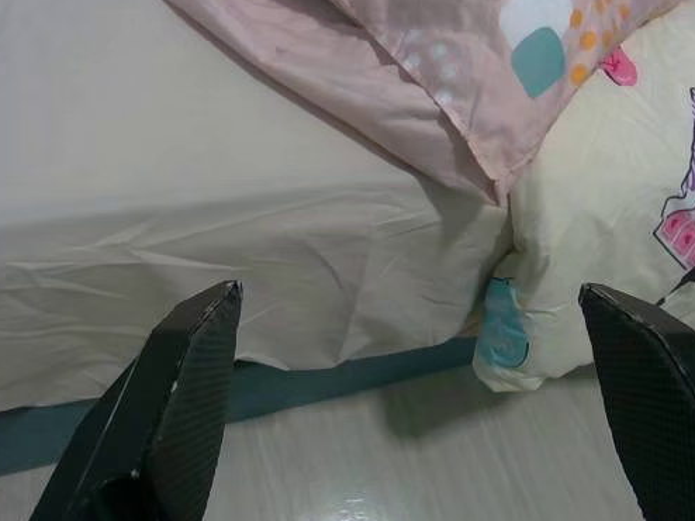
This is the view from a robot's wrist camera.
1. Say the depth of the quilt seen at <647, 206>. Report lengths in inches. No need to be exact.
Maybe 19 in.
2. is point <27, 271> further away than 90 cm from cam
no
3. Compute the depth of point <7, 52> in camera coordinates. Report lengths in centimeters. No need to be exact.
That's 45 cm.
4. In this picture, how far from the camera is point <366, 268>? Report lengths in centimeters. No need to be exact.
47 cm or so.
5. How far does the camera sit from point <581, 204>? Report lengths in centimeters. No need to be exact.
About 46 cm from the camera.
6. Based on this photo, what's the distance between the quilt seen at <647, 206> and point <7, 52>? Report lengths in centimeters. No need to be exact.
~55 cm
